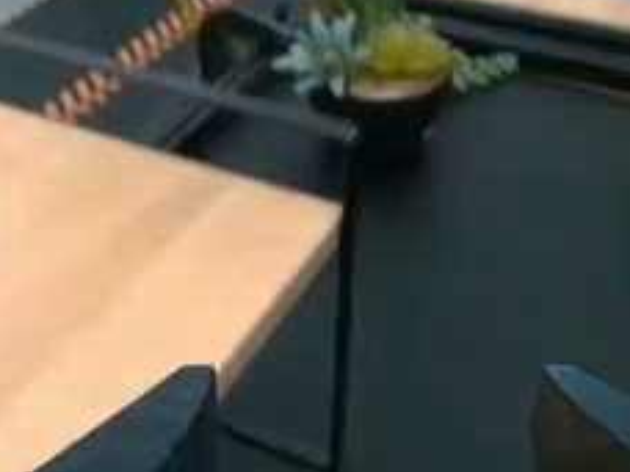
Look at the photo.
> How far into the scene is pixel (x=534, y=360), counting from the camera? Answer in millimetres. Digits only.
473
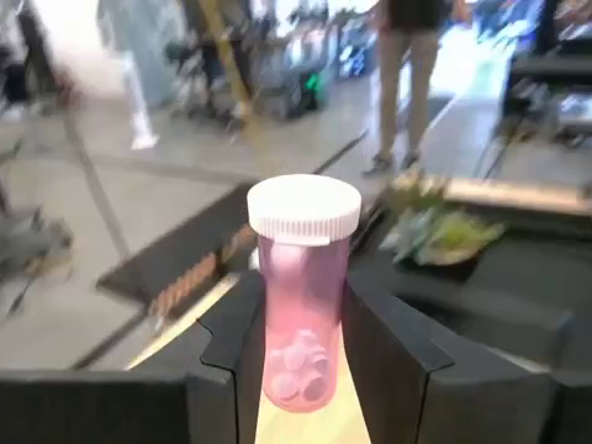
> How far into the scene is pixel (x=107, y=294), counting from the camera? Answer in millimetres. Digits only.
1932
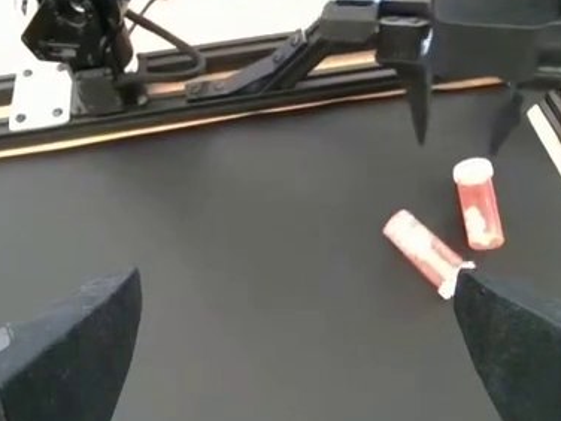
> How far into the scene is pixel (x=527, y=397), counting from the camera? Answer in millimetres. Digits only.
85
